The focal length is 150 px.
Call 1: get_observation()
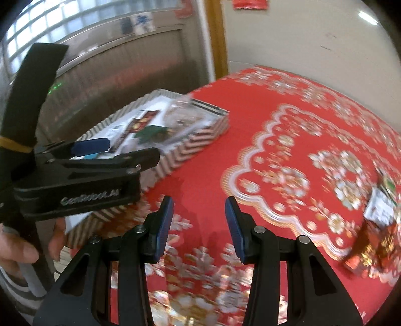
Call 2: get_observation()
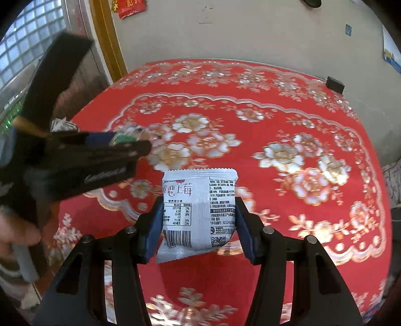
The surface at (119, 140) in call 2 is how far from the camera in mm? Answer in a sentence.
Along the camera's viewing axis, the surface at (119, 140) in call 2 is 169 millimetres out.
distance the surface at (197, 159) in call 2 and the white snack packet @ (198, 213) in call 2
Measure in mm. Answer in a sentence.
A string stretched from the surface at (197, 159) in call 2 to the white snack packet @ (198, 213) in call 2 would measure 112 millimetres.
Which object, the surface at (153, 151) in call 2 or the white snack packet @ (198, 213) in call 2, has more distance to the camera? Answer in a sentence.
Comparing the surface at (153, 151) in call 2 with the white snack packet @ (198, 213) in call 2, the object at greater depth is the surface at (153, 151) in call 2.
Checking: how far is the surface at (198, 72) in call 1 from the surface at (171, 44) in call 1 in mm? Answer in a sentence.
A straight line from the surface at (198, 72) in call 1 to the surface at (171, 44) in call 1 would be 199 millimetres long.
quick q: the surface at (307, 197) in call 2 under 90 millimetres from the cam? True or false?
False
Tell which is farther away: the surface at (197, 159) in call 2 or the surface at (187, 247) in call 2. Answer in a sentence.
Comparing the surface at (197, 159) in call 2 with the surface at (187, 247) in call 2, the object at greater depth is the surface at (197, 159) in call 2.
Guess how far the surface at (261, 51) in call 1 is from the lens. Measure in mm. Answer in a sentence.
Judging by eye, the surface at (261, 51) in call 1 is 500 millimetres from the camera.
